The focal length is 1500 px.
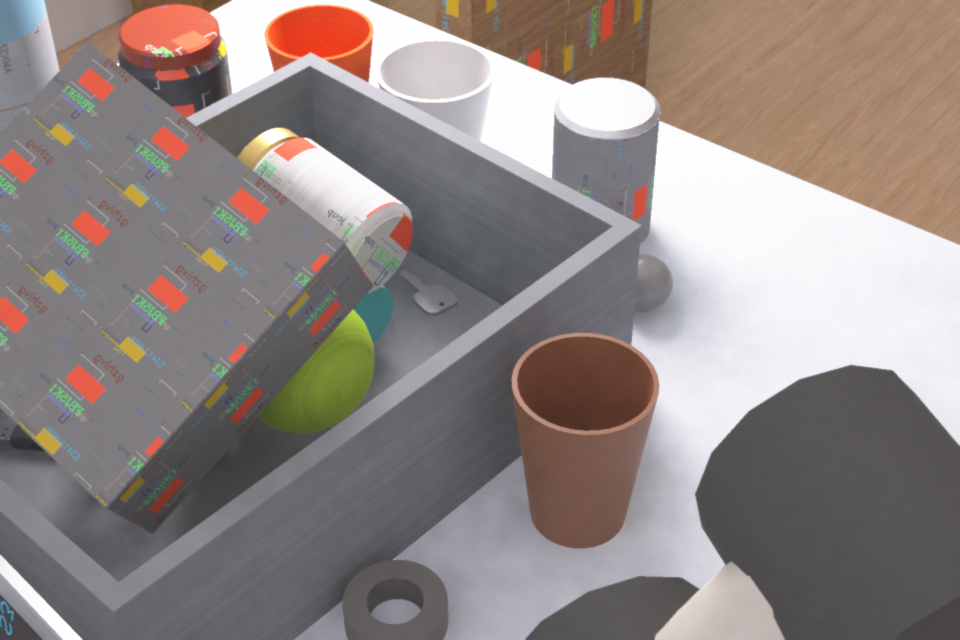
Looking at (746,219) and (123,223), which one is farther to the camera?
(746,219)

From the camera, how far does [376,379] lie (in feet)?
3.253

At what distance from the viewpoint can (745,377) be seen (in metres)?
0.996

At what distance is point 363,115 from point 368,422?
32.1cm

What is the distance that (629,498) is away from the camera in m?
0.879

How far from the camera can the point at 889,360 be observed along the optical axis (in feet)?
3.307

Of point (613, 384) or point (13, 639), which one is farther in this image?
point (613, 384)

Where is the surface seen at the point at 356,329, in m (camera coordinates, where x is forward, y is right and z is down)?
(0.860, -0.071, 0.005)

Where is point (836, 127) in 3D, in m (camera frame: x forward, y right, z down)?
(2.818, 0.668, -0.361)

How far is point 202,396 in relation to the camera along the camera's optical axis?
2.517 ft

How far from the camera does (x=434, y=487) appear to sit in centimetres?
87.9

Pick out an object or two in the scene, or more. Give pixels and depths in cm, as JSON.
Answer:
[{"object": "key", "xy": [430, 296], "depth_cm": 105.0}]

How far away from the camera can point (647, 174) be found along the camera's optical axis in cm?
105.6

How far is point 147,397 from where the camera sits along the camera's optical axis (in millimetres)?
773

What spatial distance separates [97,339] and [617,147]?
398mm

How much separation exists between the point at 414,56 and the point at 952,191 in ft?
5.707

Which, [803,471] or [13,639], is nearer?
[803,471]

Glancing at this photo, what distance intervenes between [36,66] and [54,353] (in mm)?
333
